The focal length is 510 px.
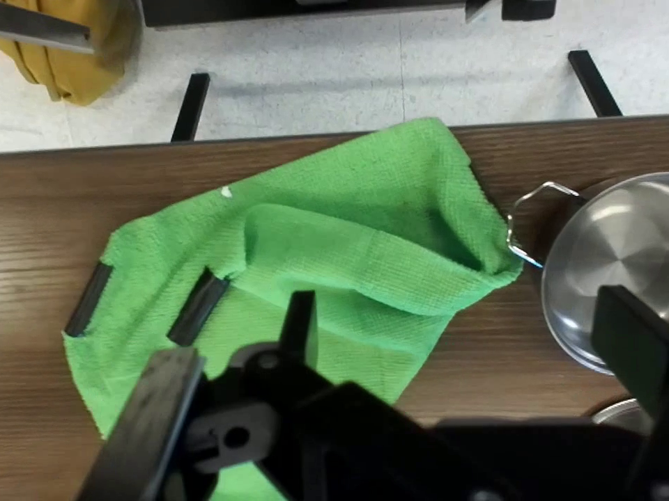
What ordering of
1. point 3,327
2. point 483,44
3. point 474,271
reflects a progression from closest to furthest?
1. point 474,271
2. point 3,327
3. point 483,44

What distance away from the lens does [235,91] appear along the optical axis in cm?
95.5

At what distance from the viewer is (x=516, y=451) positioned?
8.4cm

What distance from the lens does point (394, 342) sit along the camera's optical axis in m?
0.26

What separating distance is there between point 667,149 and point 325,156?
167mm

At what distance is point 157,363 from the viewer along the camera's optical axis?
4.35 inches

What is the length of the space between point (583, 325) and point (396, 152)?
0.14 m

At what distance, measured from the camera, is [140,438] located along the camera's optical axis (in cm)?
8.8

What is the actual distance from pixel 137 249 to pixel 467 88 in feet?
2.63

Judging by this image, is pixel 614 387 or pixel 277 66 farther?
pixel 277 66

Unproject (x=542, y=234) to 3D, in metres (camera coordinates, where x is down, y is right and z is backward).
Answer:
(-0.008, 0.106, -0.254)

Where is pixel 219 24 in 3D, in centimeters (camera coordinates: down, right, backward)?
(-39.8, -20.0, -91.9)

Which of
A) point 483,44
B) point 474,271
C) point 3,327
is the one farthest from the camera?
point 483,44

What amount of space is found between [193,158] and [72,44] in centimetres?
18.6

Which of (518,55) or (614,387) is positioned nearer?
(614,387)

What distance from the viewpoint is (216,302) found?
0.864ft

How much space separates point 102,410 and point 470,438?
0.26m

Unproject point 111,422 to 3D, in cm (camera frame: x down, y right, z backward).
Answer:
(9.6, -12.4, -29.5)

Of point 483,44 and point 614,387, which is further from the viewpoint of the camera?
point 483,44

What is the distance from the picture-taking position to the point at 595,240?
0.824ft

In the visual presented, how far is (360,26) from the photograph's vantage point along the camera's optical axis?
0.91 meters

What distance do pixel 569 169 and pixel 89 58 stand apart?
795mm

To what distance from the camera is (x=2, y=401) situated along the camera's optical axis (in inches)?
11.91
